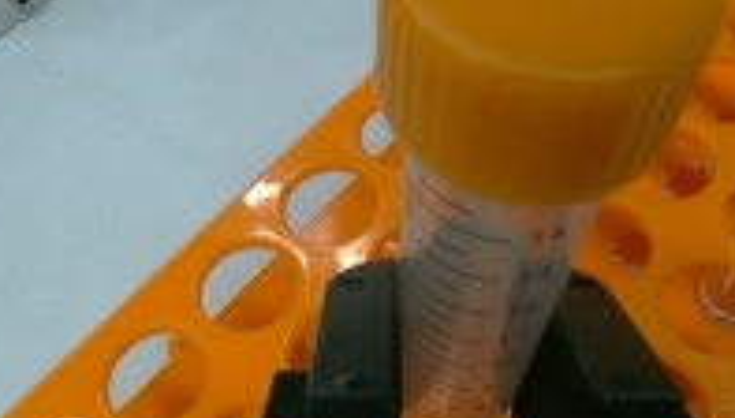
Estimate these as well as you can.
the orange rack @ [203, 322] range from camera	14 centimetres
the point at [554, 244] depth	6 centimetres
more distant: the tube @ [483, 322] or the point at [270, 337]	the point at [270, 337]
